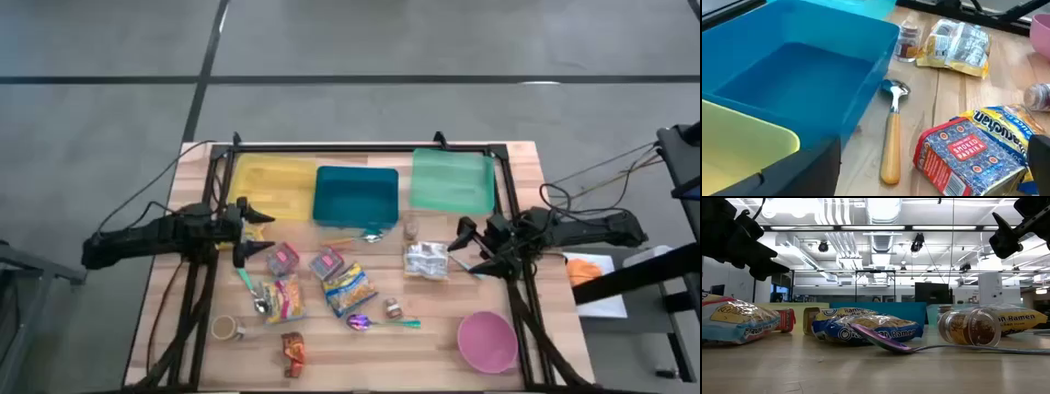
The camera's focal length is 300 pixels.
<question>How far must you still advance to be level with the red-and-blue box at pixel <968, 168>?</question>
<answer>12.1 centimeters.</answer>
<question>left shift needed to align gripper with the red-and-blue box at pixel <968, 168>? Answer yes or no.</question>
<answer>No.</answer>
